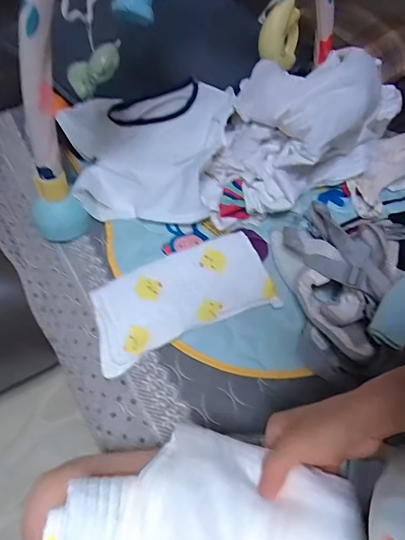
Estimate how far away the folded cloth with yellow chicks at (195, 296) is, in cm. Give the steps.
Edge pixels: (98, 336), (262, 261)
Actual size ≈ 26.1 cm
Size in pixels = sqrt((262 - 98)^2 + (336 - 261)^2) = 180 px
Focal length ≈ 400 px
Depth = focal length * actual size / size in pixels = 400 * 26.1 / 180 = 58.0 cm
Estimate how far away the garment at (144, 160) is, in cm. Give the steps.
Edge pixels: (57, 115), (230, 115)
Actual size ≈ 29.7 cm
Size in pixels = 230 - 57 = 173 px
Depth = focal length * actual size / size in pixels = 400 * 29.7 / 173 = 68.7 cm
